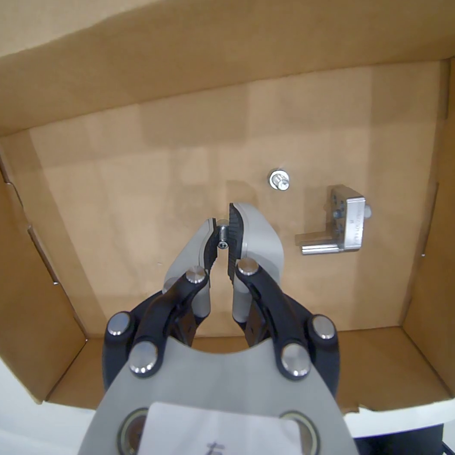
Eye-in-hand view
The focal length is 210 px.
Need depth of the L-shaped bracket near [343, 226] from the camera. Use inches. Approximately 4.9 in.
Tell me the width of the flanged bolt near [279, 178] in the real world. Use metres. Around 0.012 m across.
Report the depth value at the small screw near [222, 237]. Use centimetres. Its depth is about 12.2 cm.
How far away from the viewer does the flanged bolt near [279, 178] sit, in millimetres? 128 mm, roughly.
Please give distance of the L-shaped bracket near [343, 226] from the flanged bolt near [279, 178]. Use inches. approx 1.9 in
